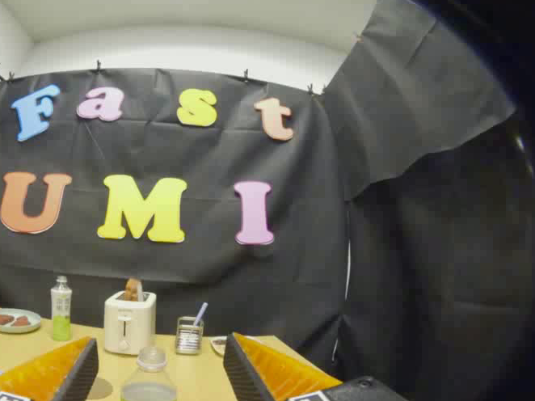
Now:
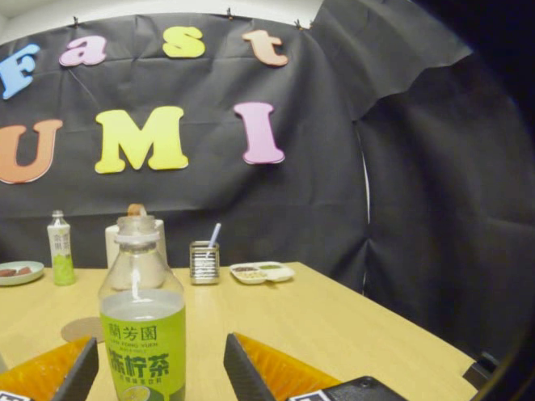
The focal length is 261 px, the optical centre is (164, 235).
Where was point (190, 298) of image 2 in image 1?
[173, 365]
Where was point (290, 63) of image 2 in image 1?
[295, 137]
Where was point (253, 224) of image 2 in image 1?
[237, 299]
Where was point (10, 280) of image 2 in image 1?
[8, 328]
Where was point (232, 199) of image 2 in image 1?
[220, 275]
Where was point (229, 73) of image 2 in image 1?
[236, 147]
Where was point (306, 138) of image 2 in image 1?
[298, 218]
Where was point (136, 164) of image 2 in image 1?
[136, 233]
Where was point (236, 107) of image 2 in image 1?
[236, 186]
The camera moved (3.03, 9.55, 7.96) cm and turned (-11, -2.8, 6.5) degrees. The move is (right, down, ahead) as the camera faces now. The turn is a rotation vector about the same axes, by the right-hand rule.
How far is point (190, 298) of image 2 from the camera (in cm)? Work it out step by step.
Same point in image 1: (173, 365)
Lens distortion: too large to triangulate
Estimated depth ~ 52.4 cm
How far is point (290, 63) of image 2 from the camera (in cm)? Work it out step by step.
Same point in image 1: (295, 137)
Lens distortion: too large to triangulate
Estimated depth ~ 72.9 cm
